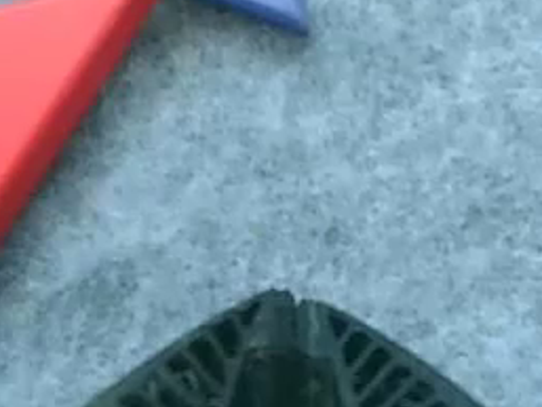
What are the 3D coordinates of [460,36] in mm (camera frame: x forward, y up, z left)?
(140, 25, -29)

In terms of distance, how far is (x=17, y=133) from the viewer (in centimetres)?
13.9

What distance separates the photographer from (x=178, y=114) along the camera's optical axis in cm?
14.7

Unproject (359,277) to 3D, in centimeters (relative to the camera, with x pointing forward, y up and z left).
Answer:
(14.0, -1.1, -1.3)

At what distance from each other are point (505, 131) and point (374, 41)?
2.4 centimetres

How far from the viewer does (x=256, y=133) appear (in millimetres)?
145

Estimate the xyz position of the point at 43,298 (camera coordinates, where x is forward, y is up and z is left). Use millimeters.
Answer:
(148, -14, 34)

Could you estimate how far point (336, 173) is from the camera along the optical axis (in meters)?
0.14

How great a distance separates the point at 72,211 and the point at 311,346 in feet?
0.17

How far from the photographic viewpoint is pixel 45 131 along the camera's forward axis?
5.50 inches

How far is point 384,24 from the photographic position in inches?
5.61

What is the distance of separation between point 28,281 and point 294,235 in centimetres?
4.1

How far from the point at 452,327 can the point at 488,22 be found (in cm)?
4.6

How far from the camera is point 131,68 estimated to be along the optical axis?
149 mm

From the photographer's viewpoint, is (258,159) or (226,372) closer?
(226,372)

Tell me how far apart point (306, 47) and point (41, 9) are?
0.04 meters

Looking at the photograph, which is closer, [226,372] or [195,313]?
[226,372]

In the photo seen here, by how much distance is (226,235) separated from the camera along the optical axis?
14.4cm

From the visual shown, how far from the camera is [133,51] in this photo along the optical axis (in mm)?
150

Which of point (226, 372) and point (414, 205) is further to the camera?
point (414, 205)

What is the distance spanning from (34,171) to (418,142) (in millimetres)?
57
